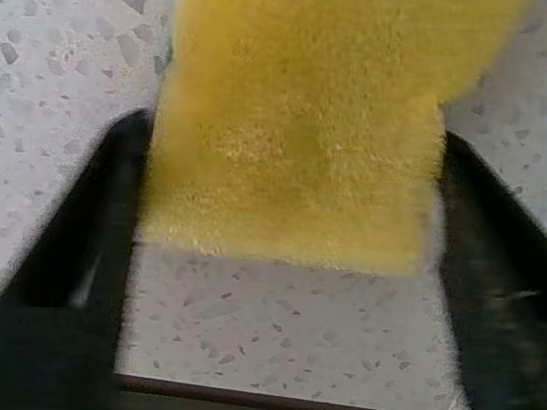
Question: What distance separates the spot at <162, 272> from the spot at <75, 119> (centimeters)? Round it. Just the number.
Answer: 4

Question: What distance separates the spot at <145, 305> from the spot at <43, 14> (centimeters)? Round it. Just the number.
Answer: 8

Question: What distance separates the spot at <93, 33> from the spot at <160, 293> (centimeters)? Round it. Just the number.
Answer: 7

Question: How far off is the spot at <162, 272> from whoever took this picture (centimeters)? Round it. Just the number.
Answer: 15

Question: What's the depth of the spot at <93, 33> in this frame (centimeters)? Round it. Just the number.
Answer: 12

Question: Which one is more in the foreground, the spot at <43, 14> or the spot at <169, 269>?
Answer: spot at <43, 14>

